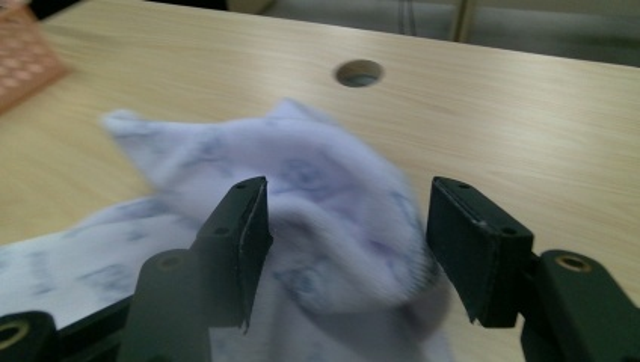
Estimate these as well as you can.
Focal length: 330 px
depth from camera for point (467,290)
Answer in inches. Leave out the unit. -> 3.1
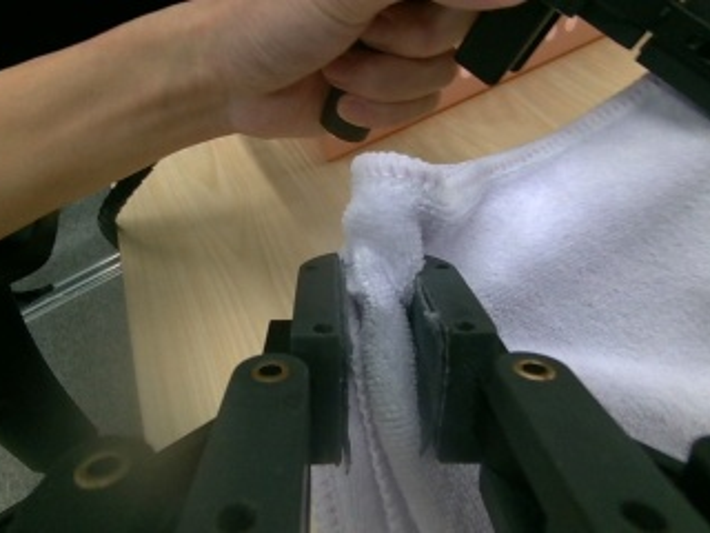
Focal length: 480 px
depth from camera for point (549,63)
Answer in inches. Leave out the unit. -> 12.9
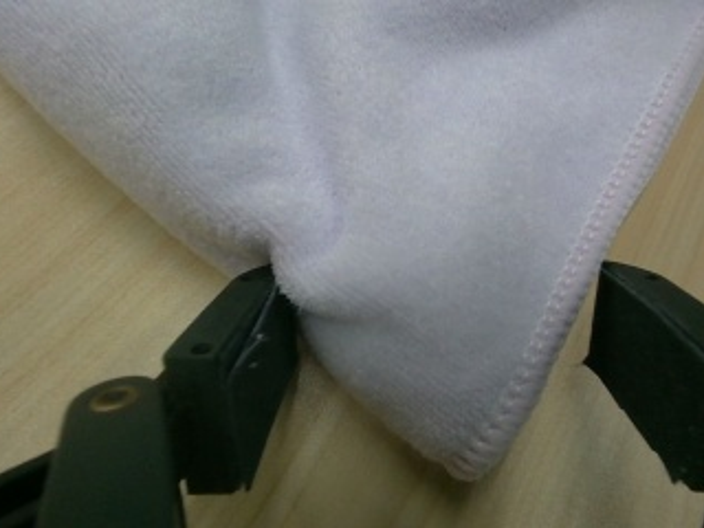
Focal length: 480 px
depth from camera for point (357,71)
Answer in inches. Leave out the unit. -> 4.3
